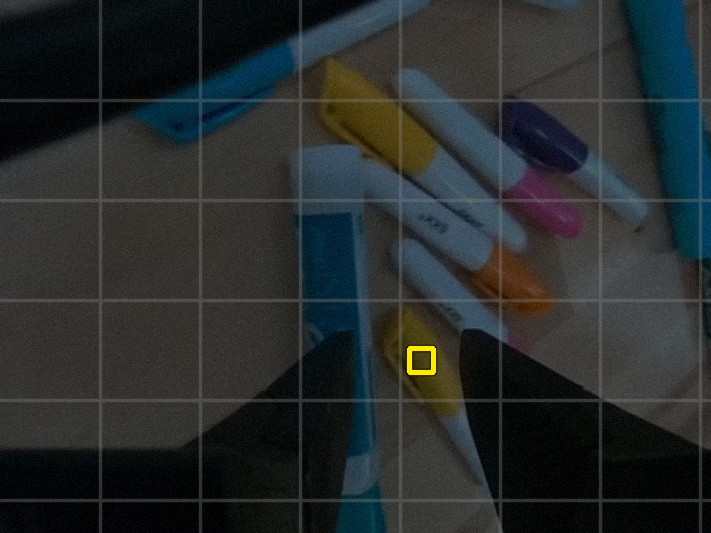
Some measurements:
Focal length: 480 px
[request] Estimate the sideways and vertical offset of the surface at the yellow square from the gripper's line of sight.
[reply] 6 mm right, 20 mm down.
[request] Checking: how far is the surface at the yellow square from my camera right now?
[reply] Roughly 146 mm.
